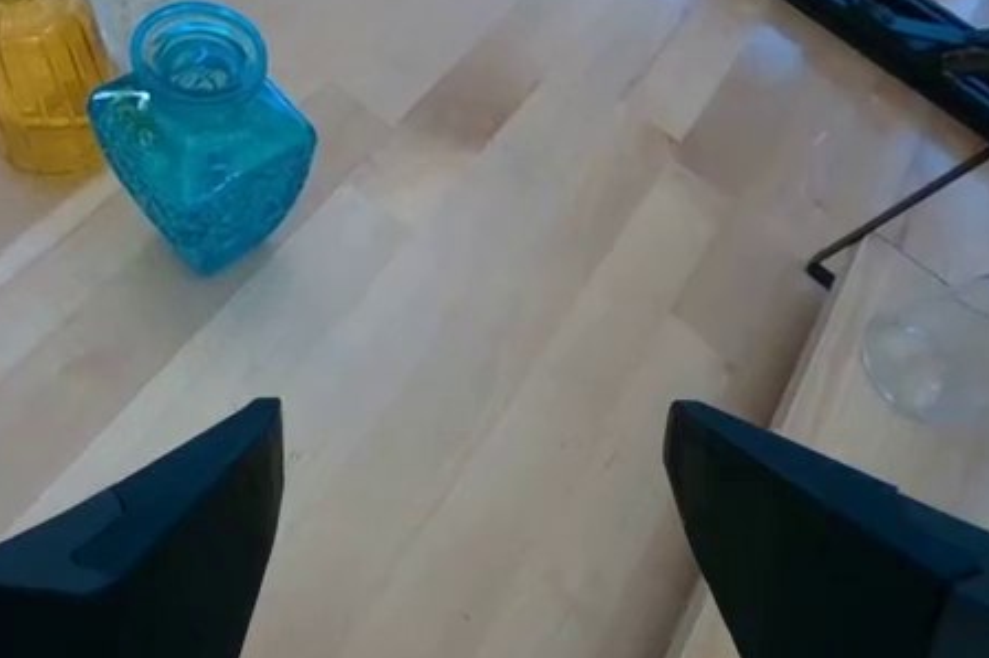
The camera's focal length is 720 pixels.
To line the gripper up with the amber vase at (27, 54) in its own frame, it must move 5.2 cm up.
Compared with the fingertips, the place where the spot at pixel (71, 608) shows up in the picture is lower.
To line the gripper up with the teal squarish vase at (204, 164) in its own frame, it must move 1.2 cm up.
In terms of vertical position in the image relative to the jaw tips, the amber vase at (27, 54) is further up.
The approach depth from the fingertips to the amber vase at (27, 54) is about 20.9 cm.
